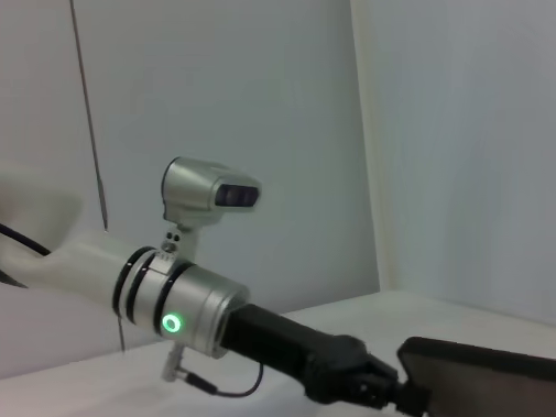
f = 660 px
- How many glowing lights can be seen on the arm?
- Just one.
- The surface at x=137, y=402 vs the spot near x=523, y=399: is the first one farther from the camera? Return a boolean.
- true
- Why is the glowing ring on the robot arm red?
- The glowing ring is actually green, not red.
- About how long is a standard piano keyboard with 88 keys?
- About 1.2 metres (4 feet).
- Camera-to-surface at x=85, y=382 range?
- 725 millimeters
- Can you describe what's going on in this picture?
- A pale robot arm reaches in from the left, with a silver camera-like device mounted on top and a black attachment at its end. The tip of the attachment is next to a dark, flat object with rounded corners at the lower right. Behind them are plain, light-coloured walls or panels and a white surface.
